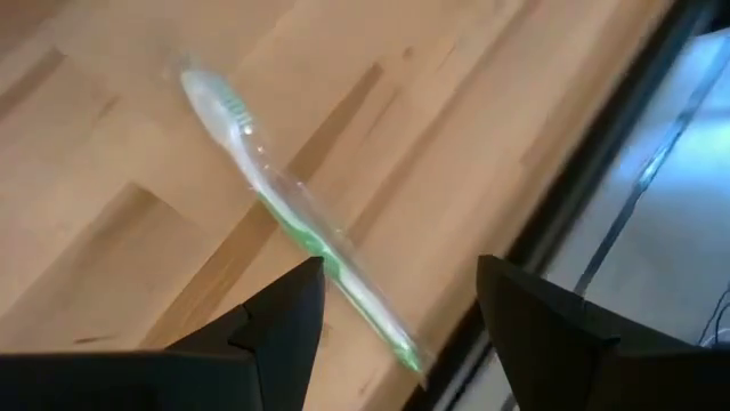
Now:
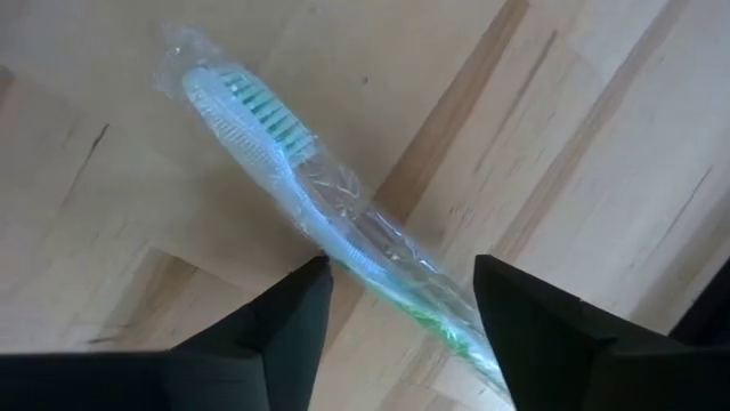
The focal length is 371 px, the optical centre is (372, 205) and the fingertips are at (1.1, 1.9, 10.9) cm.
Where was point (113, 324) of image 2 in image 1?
[89, 231]
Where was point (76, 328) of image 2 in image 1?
[61, 230]
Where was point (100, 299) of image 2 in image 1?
[85, 212]
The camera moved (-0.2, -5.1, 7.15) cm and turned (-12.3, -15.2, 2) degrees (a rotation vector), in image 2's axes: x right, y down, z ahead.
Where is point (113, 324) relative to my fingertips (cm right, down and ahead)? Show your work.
In image 1: (89, 231)
Lens distortion: small
Without the rotation = (89, 231) rotated by (12.3, 15.2, -2) degrees = (220, 159)
Disparity in y = 159 − 324 = -165 px
Pixels from centre = 159 − 205 = -46 px
Depth = (focal length × move down − pixels from centre × move ahead) / disparity = (371 × (-5.1) − (-46) × 7.15) / (-165) = (-1892.1 − (-328.9)) / (-165) = -1563.2 / (-165) = 9.5 cm
Right of the camera = (x − centre x) × depth / focal length = (113 − 372) × 9.5 / 371 = -6.6 cm
Down from the camera = (y − centre y) × depth / focal length = (324 − 205) × 9.5 / 371 = 3.0 cm
Offset = (right, down, depth) − fingertips = (-6.6, 3.0, 9.5) − (1.1, 1.9, 10.9) = (-7.7, 1.1, -1.4) cm
Between the fingers? no
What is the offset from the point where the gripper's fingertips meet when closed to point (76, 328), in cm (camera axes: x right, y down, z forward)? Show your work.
In image 1: (61, 230)
Lens distortion: small
Without the rotation = (61, 230) rotated by (12.3, 15.2, -2) degrees = (199, 160)
Disparity in y = 160 − 328 = -168 px
Pixels from centre = 160 − 205 = -45 px
Depth = (focal length × move down − pixels from centre × move ahead) / disparity = (371 × (-5.1) − (-45) × 7.15) / (-168) = (-1892.1 − (-321.75)) / (-168) = -1570.35 / (-168) = 9.3 cm
Right of the camera = (x − centre x) × depth / focal length = (76 − 372) × 9.3 / 371 = -7.4 cm
Down from the camera = (y − centre y) × depth / focal length = (328 − 205) × 9.3 / 371 = 3.1 cm
Offset = (right, down, depth) − fingertips = (-7.4, 3.1, 9.3) − (1.1, 1.9, 10.9) = (-8.5, 1.2, -1.6) cm
Between the fingers? no
